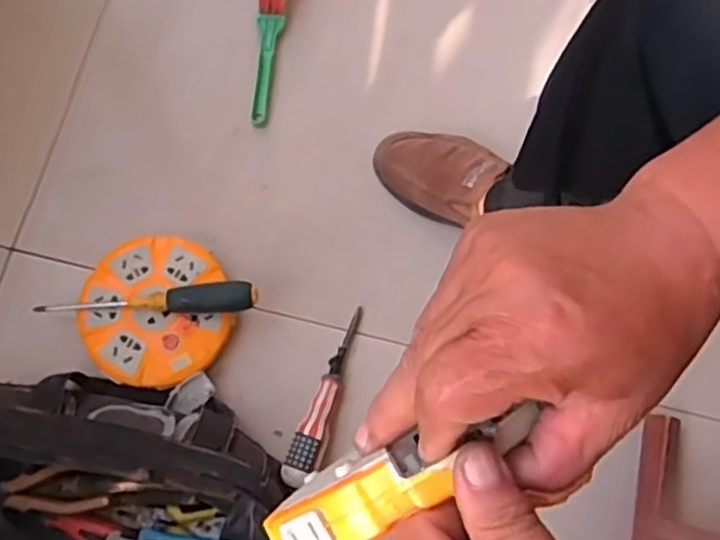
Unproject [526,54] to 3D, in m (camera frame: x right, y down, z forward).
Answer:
(0.201, -0.263, 0.850)

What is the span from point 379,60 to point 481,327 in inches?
25.36

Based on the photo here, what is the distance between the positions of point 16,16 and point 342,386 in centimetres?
61.1

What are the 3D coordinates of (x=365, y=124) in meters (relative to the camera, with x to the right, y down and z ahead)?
(0.006, -0.169, 0.804)

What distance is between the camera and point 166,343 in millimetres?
700

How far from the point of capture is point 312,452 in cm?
68.6

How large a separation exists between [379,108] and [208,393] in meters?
0.375

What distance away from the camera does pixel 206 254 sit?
2.386 feet

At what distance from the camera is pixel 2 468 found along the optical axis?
25.45 inches

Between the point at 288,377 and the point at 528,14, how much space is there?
0.527m

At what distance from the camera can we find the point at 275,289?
2.466ft

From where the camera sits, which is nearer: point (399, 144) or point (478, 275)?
point (478, 275)

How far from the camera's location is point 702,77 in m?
0.368

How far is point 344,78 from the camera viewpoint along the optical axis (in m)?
0.816

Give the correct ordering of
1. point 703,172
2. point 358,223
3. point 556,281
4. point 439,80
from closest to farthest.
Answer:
point 556,281 < point 703,172 < point 358,223 < point 439,80

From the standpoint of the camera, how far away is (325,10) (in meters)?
0.821

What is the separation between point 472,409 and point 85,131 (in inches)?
27.42

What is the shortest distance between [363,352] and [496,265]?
19.52 inches

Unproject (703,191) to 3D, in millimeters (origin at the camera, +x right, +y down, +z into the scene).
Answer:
(125, -29, 262)

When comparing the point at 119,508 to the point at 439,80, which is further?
the point at 439,80

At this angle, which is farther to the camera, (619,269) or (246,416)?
(246,416)

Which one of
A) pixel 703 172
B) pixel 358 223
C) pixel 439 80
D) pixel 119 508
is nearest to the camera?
pixel 703 172

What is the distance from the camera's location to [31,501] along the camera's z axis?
0.645 meters
